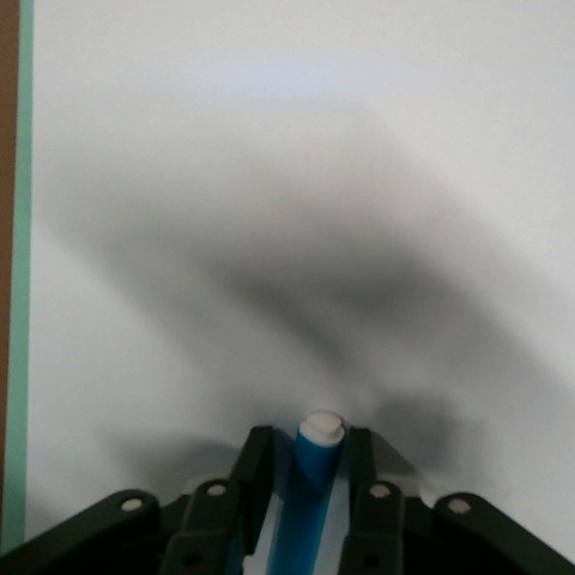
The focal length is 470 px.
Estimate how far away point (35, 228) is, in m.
0.151
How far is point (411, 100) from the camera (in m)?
0.141
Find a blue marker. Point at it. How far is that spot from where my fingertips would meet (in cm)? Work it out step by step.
Where the fingertips would meet: at (313, 458), depth ≈ 16.4 cm
Blue marker: at (321, 431), depth ≈ 14.9 cm
Ahead = object depth - fingertip depth = 14.9 - 16.4 = -1.5 cm
Right of the fingertips ≈ 0.4 cm
Down from the fingertips ≈ -1.4 cm
Distance = √(ahead² + right² + down²) = √((-1.5)² + 0.4² + (-1.4)²) = 2.1 cm
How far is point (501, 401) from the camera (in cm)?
15.7
